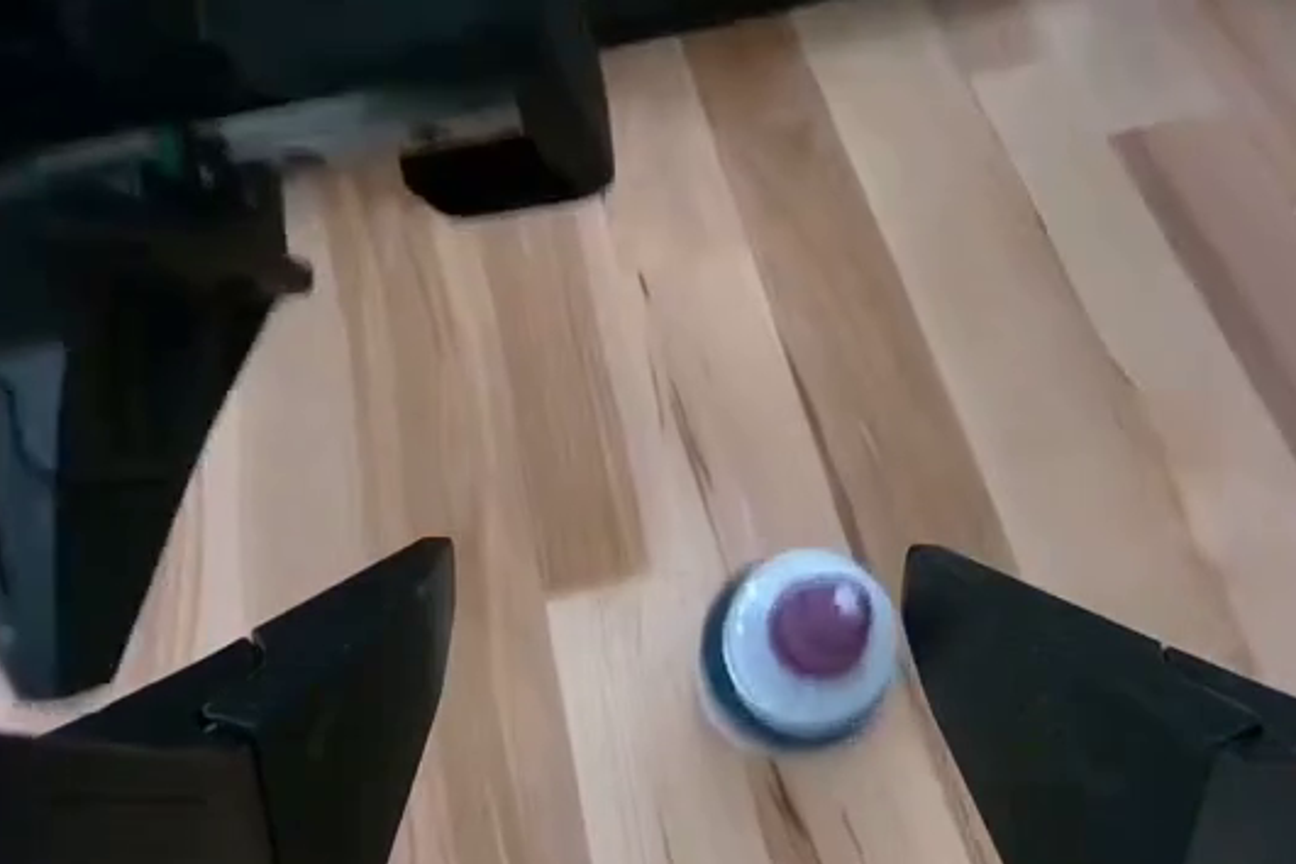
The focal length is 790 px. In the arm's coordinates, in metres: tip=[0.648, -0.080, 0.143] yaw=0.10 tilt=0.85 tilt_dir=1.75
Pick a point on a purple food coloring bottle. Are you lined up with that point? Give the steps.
Purple food coloring bottle: at (806, 648)
Spot straight below the gripper: (701, 649)
Offset right in the image ≈ 0.017 m
Offset up in the image ≈ -0.006 m
Image right, in the arm's axes = (cos(yaw), sin(yaw)) = (cos(0.10), sin(0.10)) = (0.995, 0.100)
Image up, in the arm's axes = (-sin(yaw), cos(yaw)) = (-0.100, 0.995)
Move = offset right × image right + offset up × image up = 0.017 × (0.995, 0.100) + (-0.006) × (-0.100, 0.995) = (0.018, -0.004) m
Goal = tip + move = (0.648, -0.080) + (0.018, -0.004) = (0.666, -0.084) m
Length of the move = √(0.018² + (-0.004)²) = 0.018 m
Lined up (within 0.02 m)? 0.018 < 0.02, so yes
